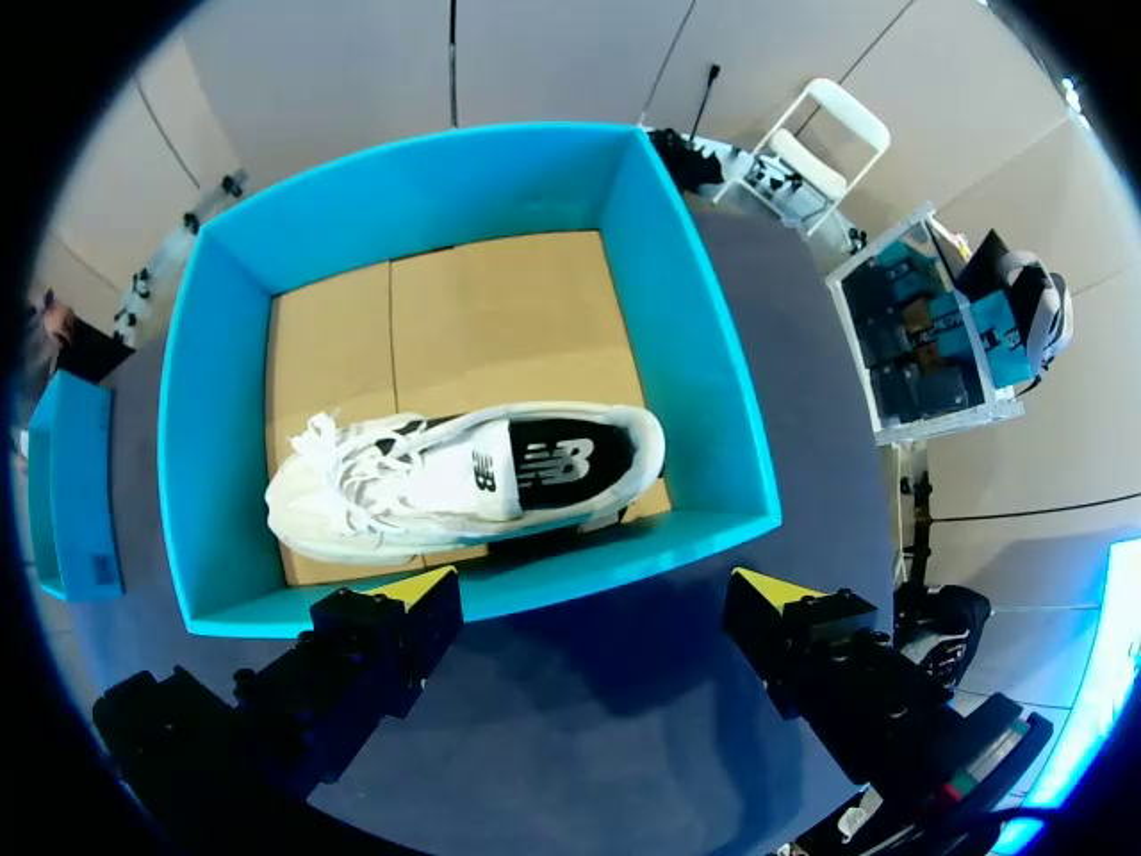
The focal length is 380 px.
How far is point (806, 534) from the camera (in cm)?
34.5
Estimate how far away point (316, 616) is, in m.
0.061
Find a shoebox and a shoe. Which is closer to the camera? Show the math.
Shoebox: pixel (318, 232), depth ≈ 21.5 cm
Shoe: pixel (382, 491), depth ≈ 18.9 cm
Compare the depths: 18.9 < 21.5
Closer to the camera: shoe
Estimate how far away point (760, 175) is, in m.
1.530
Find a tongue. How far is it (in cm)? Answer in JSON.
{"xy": [466, 477], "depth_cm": 19.0}
